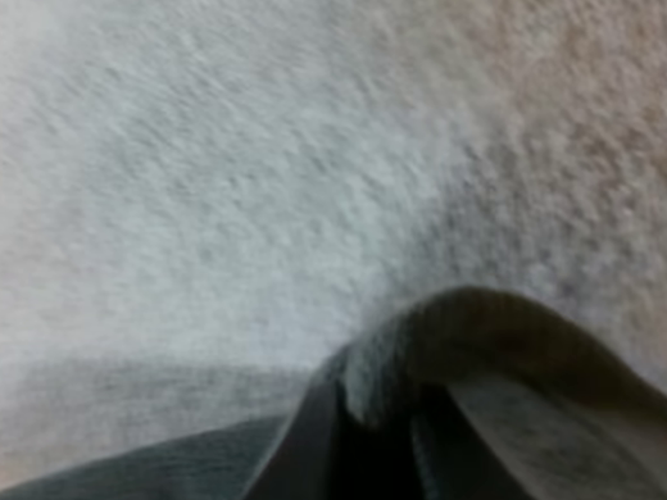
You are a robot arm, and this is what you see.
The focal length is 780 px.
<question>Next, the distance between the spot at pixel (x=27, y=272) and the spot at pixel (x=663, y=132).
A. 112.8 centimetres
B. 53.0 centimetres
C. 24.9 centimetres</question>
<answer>C.</answer>
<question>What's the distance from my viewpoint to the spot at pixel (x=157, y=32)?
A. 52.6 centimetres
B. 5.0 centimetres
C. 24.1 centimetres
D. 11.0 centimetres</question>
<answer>C.</answer>
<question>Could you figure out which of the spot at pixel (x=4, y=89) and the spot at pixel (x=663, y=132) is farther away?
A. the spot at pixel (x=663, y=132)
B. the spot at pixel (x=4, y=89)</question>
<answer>B.</answer>
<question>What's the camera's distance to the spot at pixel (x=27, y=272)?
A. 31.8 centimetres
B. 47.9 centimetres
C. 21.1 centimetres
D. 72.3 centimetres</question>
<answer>A.</answer>
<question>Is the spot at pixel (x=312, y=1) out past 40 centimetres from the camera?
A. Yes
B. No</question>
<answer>B.</answer>
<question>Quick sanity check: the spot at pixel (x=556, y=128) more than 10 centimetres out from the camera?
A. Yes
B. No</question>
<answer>A.</answer>
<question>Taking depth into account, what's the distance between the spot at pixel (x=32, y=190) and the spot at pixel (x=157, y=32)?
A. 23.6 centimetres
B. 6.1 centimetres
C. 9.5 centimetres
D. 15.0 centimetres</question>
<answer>C.</answer>
